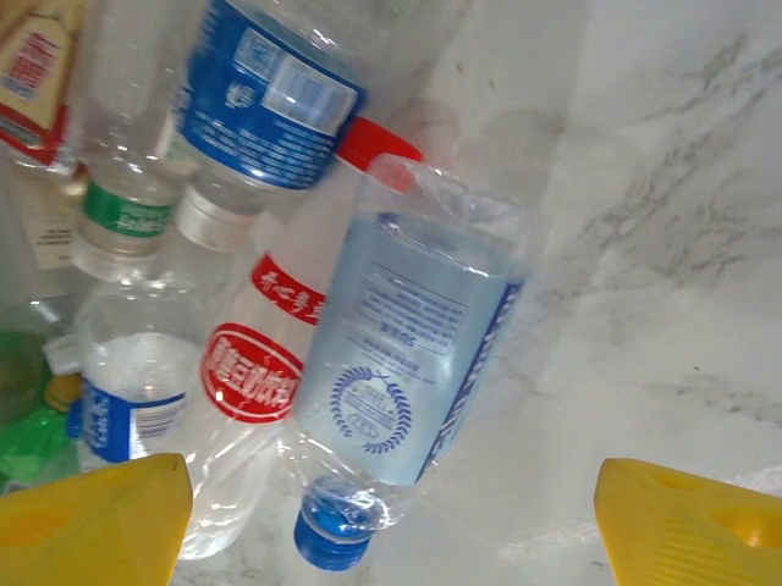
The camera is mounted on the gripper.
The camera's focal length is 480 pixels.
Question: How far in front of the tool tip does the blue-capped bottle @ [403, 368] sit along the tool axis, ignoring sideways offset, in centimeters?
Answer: 5.4 cm.

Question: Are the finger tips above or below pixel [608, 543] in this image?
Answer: Above.

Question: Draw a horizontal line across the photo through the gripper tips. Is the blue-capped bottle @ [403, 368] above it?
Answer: Yes.

